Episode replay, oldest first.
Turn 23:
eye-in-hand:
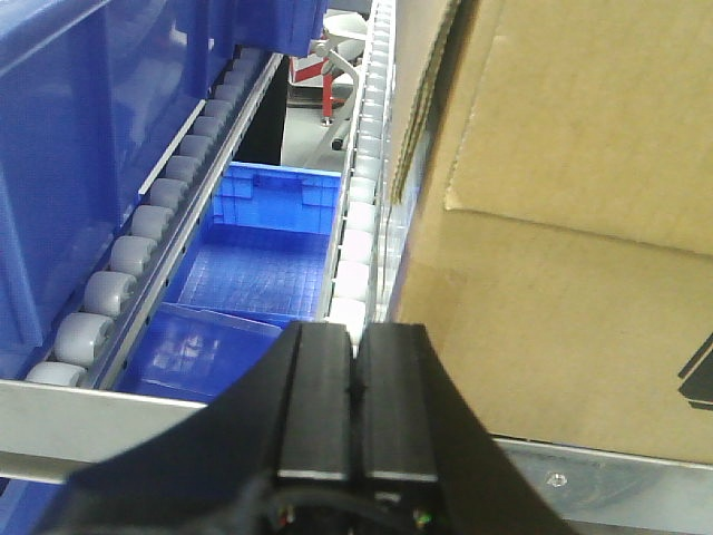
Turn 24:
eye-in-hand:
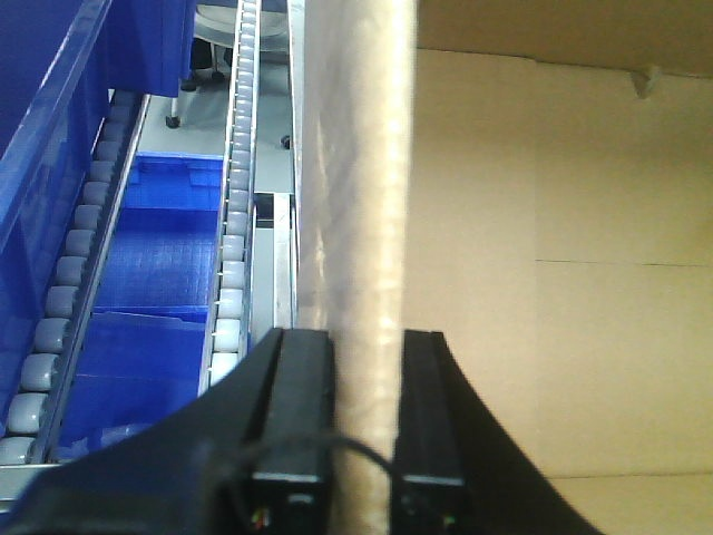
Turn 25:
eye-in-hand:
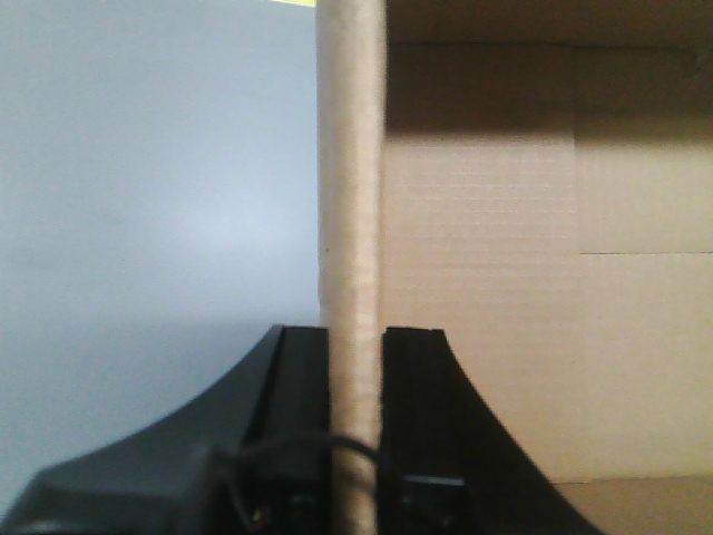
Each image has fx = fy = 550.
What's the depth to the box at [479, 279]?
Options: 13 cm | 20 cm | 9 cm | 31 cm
31 cm
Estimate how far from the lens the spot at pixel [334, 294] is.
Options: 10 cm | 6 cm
10 cm
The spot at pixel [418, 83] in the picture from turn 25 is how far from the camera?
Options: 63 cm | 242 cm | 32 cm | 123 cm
32 cm
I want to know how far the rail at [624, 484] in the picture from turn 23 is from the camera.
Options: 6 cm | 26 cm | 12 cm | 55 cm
26 cm
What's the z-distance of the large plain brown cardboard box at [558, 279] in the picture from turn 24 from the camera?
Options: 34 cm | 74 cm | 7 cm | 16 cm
34 cm
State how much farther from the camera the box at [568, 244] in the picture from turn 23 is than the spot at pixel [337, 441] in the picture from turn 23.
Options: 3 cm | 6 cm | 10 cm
10 cm
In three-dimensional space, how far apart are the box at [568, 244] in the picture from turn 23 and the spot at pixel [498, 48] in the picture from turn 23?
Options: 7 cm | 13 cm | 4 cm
7 cm
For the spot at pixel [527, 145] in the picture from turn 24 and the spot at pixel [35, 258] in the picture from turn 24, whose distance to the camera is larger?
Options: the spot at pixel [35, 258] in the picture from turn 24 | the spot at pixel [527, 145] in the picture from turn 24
the spot at pixel [35, 258] in the picture from turn 24
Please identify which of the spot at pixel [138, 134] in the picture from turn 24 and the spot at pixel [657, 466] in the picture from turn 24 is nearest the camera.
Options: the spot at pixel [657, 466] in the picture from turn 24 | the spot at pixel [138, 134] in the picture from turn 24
the spot at pixel [657, 466] in the picture from turn 24
